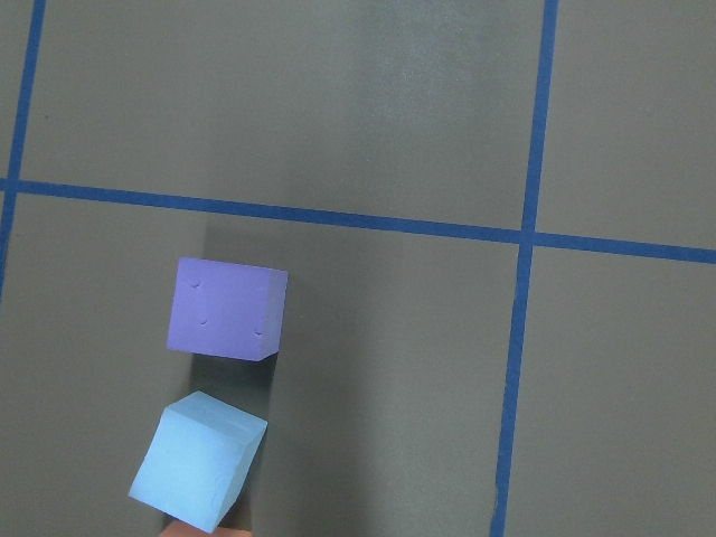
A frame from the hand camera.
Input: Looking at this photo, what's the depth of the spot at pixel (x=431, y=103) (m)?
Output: 0.389 m
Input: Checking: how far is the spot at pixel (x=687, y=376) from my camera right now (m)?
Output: 0.369 m
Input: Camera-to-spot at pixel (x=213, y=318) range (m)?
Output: 0.331 m
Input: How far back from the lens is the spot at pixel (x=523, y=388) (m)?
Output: 0.376 m
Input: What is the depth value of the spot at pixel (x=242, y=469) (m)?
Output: 0.352 m
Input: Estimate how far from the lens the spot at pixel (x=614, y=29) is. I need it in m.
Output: 0.383 m
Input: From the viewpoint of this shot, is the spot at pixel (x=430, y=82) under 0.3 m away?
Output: nope
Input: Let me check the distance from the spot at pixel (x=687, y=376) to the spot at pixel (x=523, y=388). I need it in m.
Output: 0.117 m
